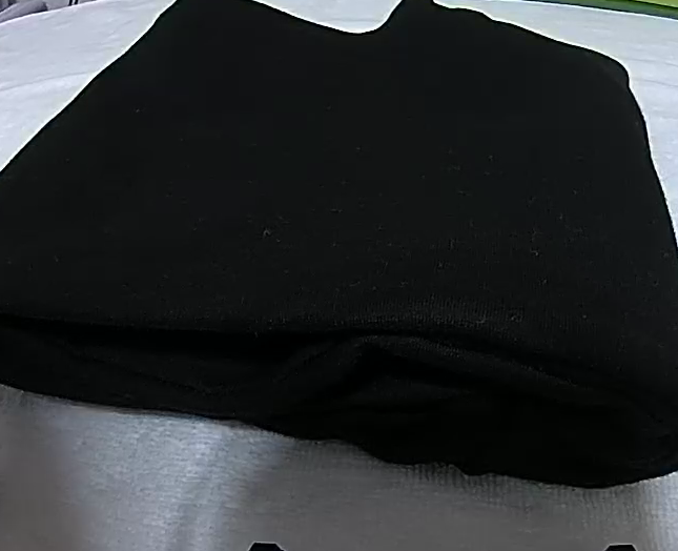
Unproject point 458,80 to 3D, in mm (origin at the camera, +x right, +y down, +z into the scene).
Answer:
(36, -64, 201)

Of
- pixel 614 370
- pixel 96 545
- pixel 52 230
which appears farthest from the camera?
pixel 52 230

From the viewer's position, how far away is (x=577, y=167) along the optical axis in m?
0.149

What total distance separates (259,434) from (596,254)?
0.279 ft

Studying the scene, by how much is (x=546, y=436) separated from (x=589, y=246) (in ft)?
0.130

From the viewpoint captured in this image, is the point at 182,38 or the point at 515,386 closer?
the point at 515,386

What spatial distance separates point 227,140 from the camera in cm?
18.3

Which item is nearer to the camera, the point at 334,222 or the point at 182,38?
the point at 334,222

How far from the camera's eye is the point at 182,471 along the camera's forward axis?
5.57 inches

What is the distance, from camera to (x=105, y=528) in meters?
0.132

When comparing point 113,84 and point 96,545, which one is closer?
point 96,545

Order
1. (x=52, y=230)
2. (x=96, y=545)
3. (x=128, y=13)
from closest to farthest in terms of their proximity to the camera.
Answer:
(x=96, y=545) < (x=52, y=230) < (x=128, y=13)

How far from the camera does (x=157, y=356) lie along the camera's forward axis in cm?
13.1

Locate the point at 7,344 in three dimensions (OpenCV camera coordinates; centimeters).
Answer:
(-7.9, 1.3, 13.9)

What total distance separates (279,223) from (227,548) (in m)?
0.070

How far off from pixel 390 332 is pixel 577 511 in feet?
0.190

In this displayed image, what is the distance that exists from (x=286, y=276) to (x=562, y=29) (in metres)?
0.333

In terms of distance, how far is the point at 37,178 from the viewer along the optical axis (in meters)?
0.180

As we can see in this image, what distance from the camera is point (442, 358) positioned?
107 mm

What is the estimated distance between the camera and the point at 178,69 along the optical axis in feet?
0.750

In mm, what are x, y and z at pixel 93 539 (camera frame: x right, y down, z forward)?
(-57, 56, 130)

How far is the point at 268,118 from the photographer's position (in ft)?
0.637

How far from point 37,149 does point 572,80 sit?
17.4 centimetres
